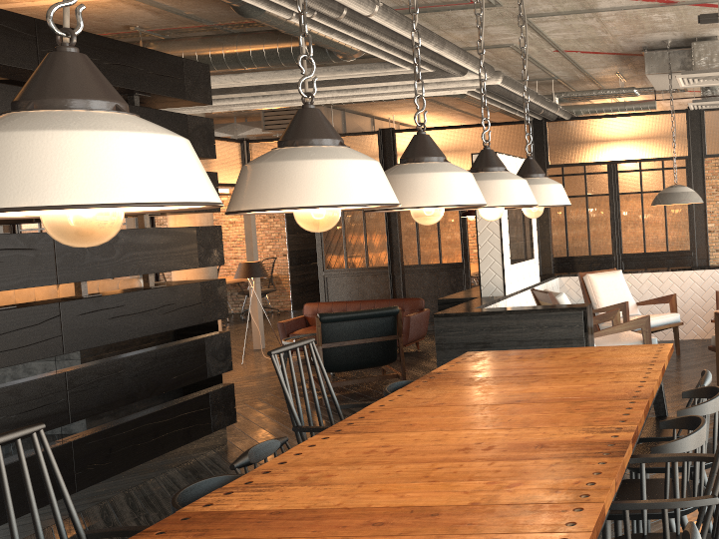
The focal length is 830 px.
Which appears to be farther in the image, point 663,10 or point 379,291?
point 379,291

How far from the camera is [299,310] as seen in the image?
17108mm

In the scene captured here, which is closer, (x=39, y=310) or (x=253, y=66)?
(x=39, y=310)

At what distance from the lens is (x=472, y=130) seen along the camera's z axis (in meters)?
10.6

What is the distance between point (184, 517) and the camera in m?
2.45

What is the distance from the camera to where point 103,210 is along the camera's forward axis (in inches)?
52.9

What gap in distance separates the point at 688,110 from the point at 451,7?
447 centimetres

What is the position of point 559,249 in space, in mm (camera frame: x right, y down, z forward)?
(2650, -271, 11276)

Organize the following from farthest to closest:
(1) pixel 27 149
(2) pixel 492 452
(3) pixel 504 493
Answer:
1. (2) pixel 492 452
2. (3) pixel 504 493
3. (1) pixel 27 149

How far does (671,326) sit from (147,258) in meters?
4.70

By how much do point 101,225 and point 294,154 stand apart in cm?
59

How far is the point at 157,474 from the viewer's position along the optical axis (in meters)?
6.11

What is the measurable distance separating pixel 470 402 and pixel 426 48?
344cm

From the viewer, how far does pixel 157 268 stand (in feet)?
20.0

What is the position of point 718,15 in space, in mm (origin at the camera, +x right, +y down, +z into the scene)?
(2254, -1678, 5016)

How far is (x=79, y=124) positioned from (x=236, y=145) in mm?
10663

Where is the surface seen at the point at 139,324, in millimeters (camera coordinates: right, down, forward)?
(-1273, 337, 5925)

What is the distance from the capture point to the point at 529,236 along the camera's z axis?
8.33 meters

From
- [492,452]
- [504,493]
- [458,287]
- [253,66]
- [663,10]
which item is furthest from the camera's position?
[458,287]

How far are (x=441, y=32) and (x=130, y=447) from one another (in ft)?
12.6

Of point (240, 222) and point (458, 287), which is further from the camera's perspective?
point (240, 222)

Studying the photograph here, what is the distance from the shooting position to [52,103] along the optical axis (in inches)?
51.3

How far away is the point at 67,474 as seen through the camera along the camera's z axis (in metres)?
5.39
